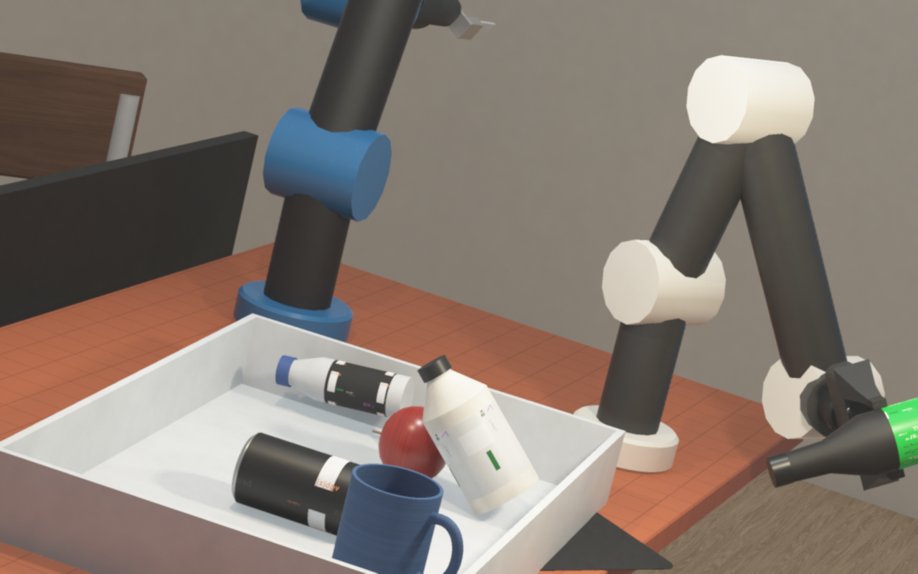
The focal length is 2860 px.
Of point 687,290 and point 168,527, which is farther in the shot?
point 687,290

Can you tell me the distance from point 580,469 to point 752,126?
401 millimetres

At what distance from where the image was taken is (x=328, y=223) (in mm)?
3083

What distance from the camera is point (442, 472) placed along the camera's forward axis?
277.6 cm

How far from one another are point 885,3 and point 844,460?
10.105 ft

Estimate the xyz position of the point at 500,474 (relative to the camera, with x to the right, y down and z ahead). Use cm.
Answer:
(3.9, 17.3, 264.1)

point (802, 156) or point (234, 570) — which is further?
point (802, 156)

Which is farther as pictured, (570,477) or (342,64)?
(342,64)

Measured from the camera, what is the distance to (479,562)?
2.337 m

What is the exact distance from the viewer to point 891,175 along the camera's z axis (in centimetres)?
567.1

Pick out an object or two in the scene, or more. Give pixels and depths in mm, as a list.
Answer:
- bottle (474, 438): 2637 mm

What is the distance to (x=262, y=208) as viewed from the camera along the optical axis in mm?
6172

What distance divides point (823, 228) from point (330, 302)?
2.750 meters

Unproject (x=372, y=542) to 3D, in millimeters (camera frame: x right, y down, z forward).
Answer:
(-72, 213, 2383)

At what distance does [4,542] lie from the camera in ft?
7.672

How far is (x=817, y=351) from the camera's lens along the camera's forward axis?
2910 millimetres

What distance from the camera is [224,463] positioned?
8.692 ft

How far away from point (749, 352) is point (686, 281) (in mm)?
2960
